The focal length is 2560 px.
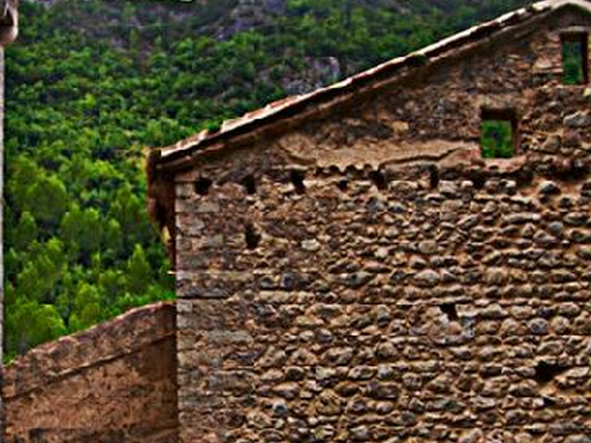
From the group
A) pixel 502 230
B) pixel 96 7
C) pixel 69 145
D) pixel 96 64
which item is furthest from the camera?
pixel 96 7

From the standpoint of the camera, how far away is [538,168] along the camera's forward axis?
55.7 feet

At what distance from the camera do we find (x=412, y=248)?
16753 millimetres

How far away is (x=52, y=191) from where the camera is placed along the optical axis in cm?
4164

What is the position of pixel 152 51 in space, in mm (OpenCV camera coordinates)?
(-3241, -3843, 57808)

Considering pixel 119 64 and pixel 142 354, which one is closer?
pixel 142 354

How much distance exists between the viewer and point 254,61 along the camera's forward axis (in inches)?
2184

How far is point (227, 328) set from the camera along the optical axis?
1653cm

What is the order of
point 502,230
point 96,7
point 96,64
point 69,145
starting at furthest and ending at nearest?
point 96,7
point 96,64
point 69,145
point 502,230

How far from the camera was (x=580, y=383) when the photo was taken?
16596 mm

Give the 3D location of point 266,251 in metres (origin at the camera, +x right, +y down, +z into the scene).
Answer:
(-0.19, 0.20, 16.70)

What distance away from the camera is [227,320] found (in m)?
16.5

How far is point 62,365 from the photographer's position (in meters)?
18.7

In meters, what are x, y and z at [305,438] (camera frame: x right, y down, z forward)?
(0.06, 1.38, 16.35)

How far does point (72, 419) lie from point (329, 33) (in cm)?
3936

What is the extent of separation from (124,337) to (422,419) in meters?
2.39

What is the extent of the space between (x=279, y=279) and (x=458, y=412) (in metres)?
1.43

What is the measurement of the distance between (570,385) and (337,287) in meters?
1.61

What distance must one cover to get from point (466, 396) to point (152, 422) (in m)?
2.33

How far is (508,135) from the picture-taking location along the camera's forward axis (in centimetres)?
1821

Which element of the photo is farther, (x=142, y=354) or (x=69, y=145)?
(x=69, y=145)

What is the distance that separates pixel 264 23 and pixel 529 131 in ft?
149
